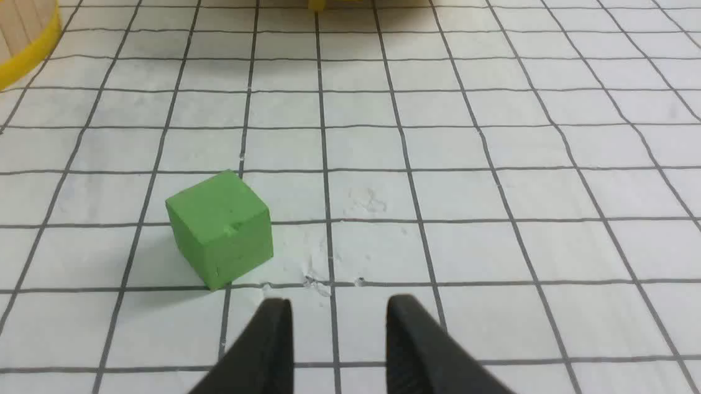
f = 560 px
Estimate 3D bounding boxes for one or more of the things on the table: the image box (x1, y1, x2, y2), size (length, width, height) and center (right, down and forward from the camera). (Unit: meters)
1. green cube: [166, 172, 273, 290], [0.037, 0.034, 0.037], [-0.061, 0.018, 0.261] m

